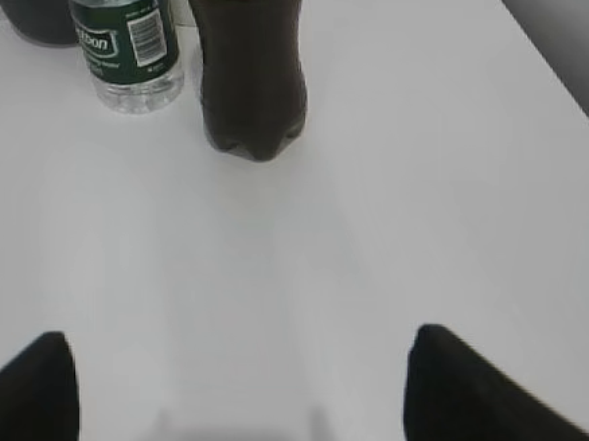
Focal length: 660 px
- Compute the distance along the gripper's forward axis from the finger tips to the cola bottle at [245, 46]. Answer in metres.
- About 0.213 m.
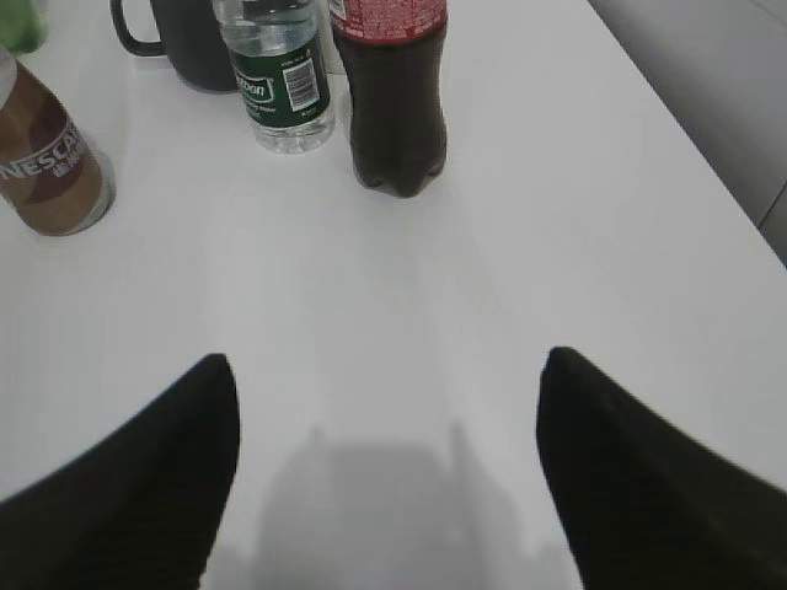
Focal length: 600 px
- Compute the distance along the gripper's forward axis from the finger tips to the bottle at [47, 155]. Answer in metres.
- About 0.223 m.
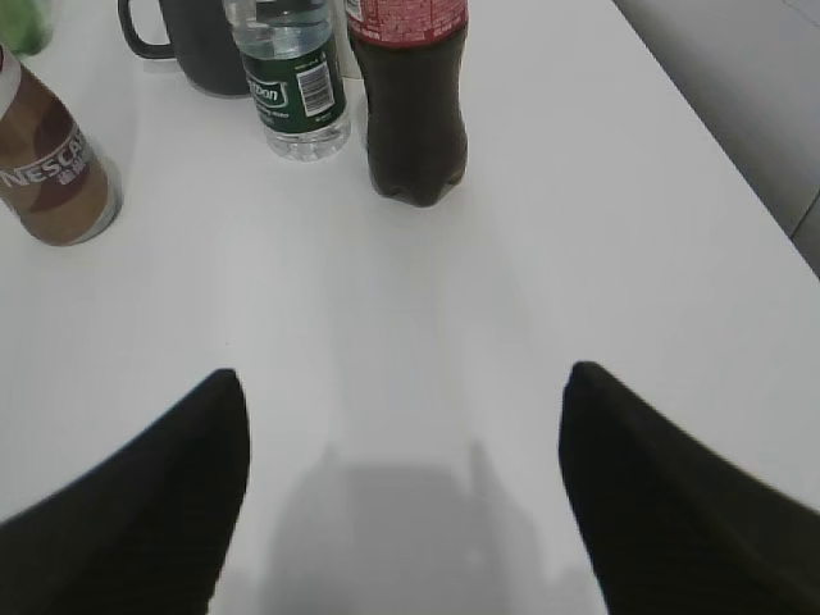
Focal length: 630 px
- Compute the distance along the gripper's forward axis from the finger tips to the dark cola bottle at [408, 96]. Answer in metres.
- About 0.213 m.
